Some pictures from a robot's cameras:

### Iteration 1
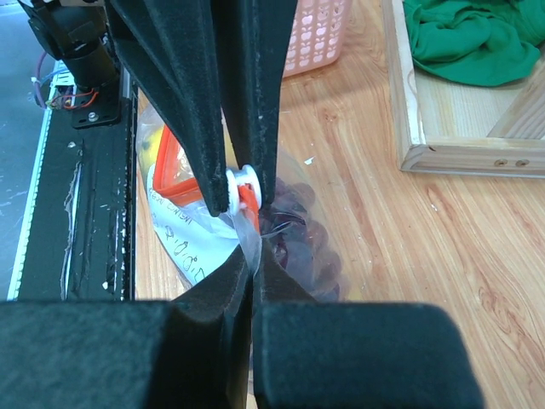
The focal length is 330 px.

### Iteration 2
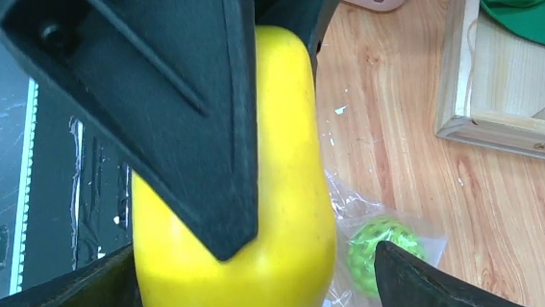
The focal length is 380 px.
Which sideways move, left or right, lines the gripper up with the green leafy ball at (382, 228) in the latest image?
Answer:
Right.
